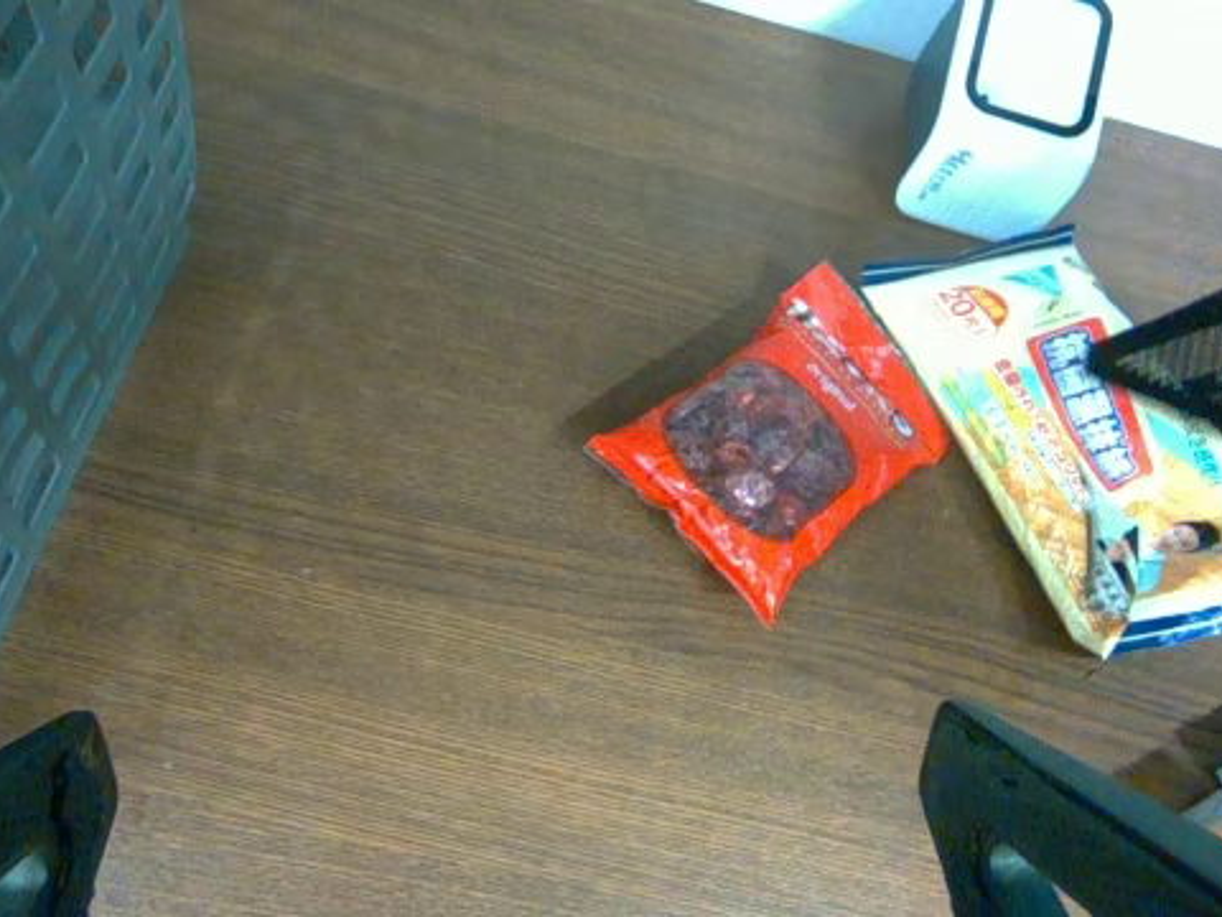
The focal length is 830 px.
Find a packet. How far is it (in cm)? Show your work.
Location: (1136, 508)
Edges: (982, 251), (1212, 632)
Size in pixels = sqrt((1212 - 982)^2 + (632 - 251)^2) = 445 px
Physical size: about 22.3 cm
Distance = focal length * physical size / size in pixels = 830 * 22.3 / 445 = 41.6 cm
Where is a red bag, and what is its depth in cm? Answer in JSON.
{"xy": [785, 441], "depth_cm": 38.4}
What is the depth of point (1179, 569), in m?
0.376
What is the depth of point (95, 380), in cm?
33.4
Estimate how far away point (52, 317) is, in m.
0.276
